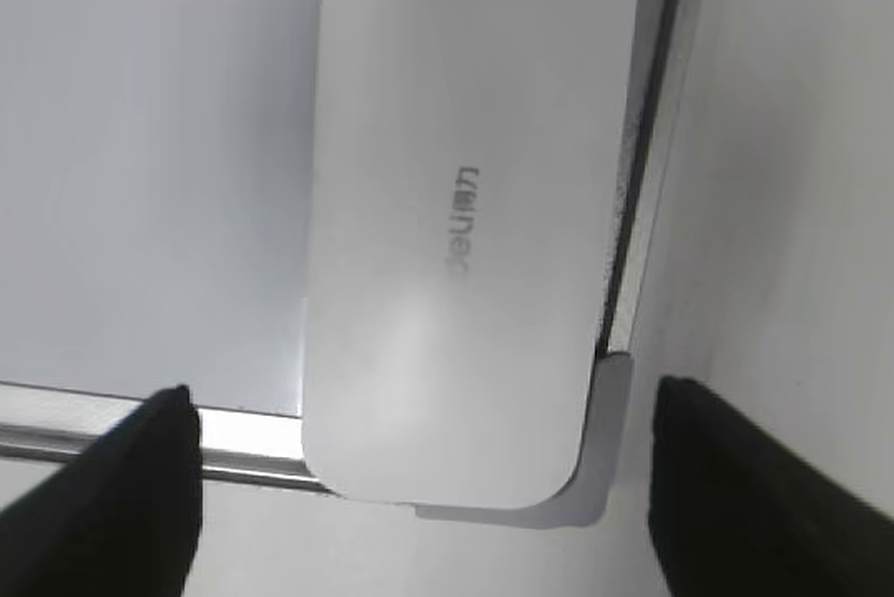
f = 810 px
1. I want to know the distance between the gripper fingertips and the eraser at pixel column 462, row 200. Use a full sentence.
The distance from the fingertips to the eraser at pixel column 462, row 200 is 8.8 centimetres.
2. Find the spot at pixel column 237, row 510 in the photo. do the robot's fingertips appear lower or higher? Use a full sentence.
In the photo, the robot's fingertips appear higher than the spot at pixel column 237, row 510.
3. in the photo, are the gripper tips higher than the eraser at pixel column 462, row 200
No.
